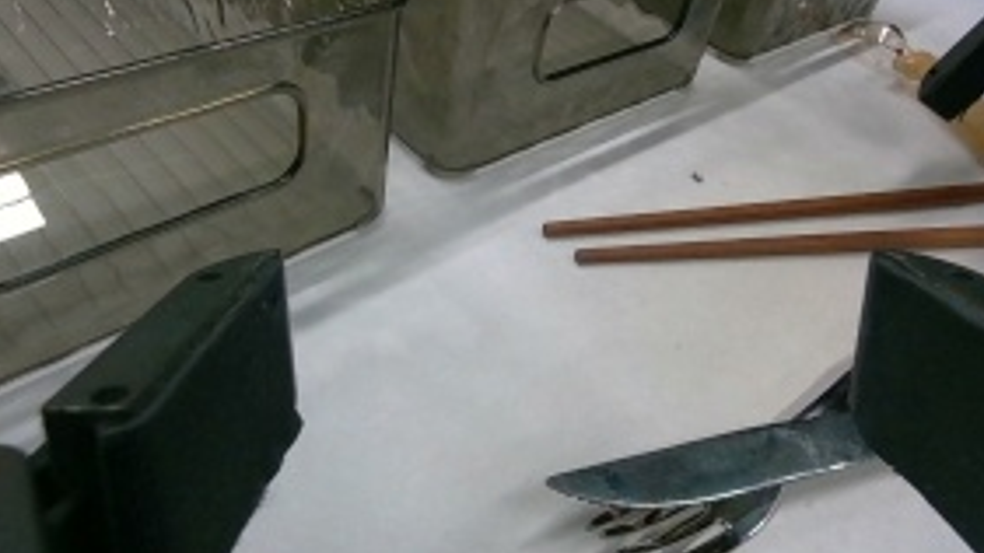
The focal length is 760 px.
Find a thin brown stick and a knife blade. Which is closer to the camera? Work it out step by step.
Thin brown stick: pixel (975, 194), depth: about 31.7 cm
Knife blade: pixel (719, 467), depth: about 18.8 cm
Comparison: 18.8 < 31.7
Closer: knife blade
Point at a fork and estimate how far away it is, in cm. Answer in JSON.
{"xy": [723, 523], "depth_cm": 18.4}
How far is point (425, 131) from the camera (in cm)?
26.3
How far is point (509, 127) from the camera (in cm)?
27.2
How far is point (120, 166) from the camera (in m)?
0.242
